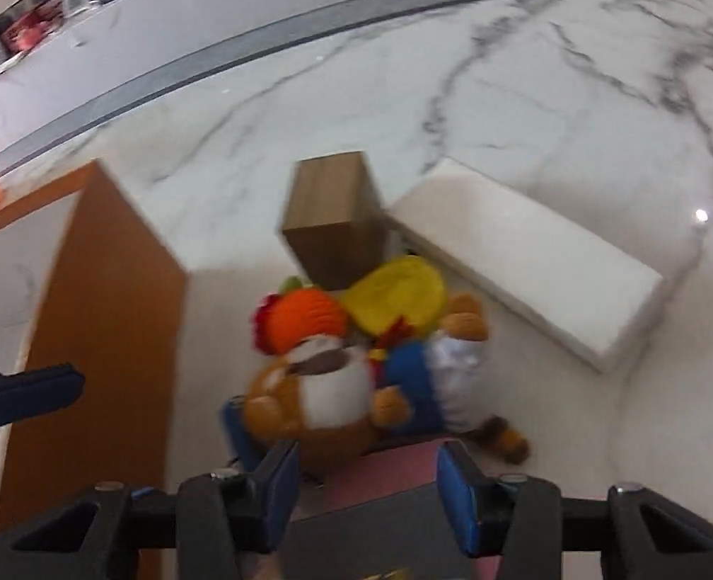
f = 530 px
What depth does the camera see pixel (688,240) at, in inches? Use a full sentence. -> In this image, the depth of pixel (688,240) is roughly 10.6 inches.
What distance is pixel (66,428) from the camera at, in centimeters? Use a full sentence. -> The z-distance from the camera to pixel (66,428) is 21.2 centimeters.
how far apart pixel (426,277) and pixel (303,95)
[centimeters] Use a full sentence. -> A string stretched from pixel (426,277) to pixel (303,95) would measure 26.7 centimeters.
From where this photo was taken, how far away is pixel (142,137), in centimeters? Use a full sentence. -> The camera is separated from pixel (142,137) by 52.4 centimeters.
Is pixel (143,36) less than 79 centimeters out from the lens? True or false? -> False
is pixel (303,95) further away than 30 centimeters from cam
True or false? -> True
